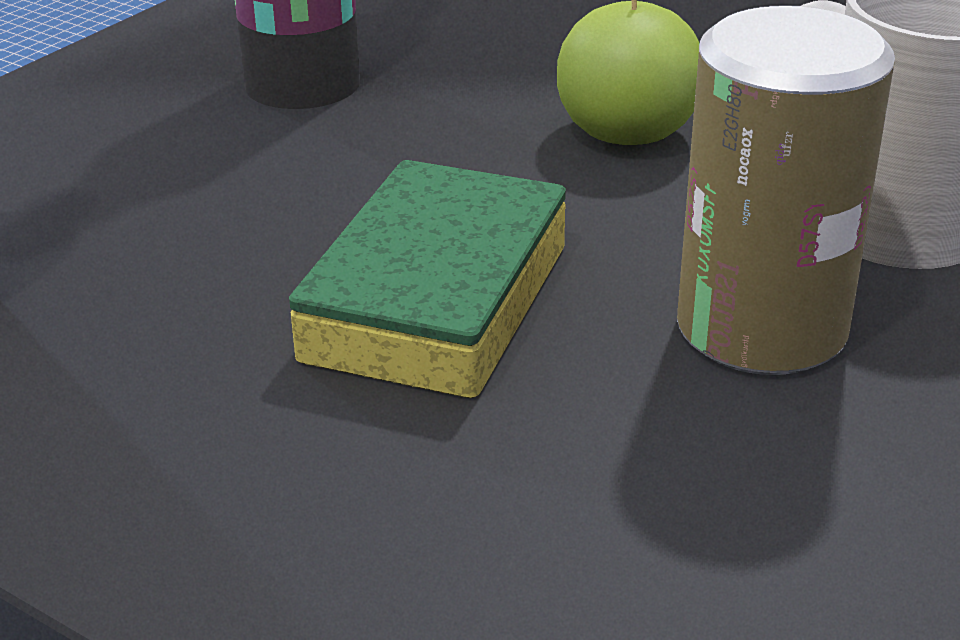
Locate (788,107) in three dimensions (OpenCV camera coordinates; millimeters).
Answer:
(101, -70, 469)

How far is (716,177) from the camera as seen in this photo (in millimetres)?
499

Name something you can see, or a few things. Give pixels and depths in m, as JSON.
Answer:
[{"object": "can", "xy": [780, 185], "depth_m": 0.486}]

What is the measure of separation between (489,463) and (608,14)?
0.843ft

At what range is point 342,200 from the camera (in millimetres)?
647

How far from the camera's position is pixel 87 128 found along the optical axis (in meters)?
0.708

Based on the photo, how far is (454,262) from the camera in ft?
1.791

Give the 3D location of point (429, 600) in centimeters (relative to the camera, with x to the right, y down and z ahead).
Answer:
(-1.6, 8.7, 44.2)

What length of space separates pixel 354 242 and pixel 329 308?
0.045m

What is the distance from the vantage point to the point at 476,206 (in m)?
0.581

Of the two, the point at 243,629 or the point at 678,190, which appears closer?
the point at 243,629

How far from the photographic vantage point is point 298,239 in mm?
619

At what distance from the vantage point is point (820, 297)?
1.686ft

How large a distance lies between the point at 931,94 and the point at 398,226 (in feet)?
0.698

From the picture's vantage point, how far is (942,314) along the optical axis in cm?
56.7

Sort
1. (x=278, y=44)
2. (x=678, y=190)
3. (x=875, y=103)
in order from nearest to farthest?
(x=875, y=103) → (x=678, y=190) → (x=278, y=44)

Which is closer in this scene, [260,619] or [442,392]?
[260,619]

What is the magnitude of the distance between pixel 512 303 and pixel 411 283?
0.132 feet
